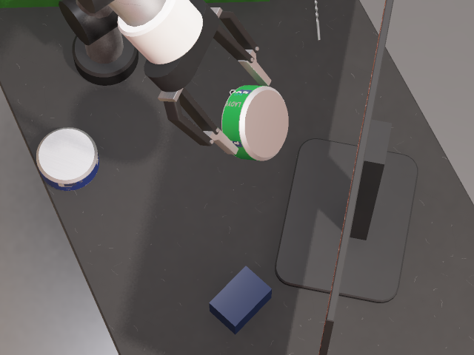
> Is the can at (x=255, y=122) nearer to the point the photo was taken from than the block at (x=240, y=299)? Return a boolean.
True
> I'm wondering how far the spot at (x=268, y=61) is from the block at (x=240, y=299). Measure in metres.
0.38
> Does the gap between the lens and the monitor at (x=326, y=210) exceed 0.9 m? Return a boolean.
True
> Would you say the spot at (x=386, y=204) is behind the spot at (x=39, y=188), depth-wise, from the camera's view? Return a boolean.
False
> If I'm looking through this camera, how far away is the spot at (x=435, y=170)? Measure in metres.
2.00
